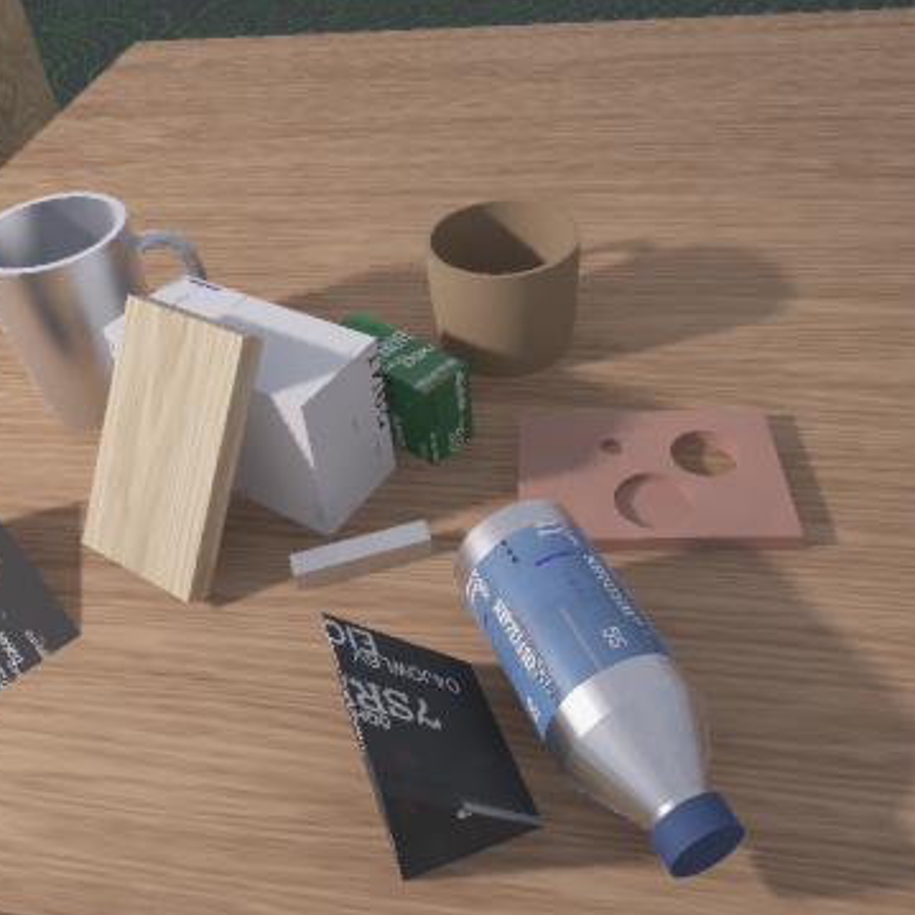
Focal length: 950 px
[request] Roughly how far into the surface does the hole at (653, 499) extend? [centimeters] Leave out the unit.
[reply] 0.6
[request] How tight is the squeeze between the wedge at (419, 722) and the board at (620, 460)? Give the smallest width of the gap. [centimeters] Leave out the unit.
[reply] 6.9
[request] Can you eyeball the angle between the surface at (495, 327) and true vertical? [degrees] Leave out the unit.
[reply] 3
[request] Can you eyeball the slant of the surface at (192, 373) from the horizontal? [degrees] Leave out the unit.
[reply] 55
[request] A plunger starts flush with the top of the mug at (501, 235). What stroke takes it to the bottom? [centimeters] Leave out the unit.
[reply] 6.9
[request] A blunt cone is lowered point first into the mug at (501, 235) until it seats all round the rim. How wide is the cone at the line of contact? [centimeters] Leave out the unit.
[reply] 8.7
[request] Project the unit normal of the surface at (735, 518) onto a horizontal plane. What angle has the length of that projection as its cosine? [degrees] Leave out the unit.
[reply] 90
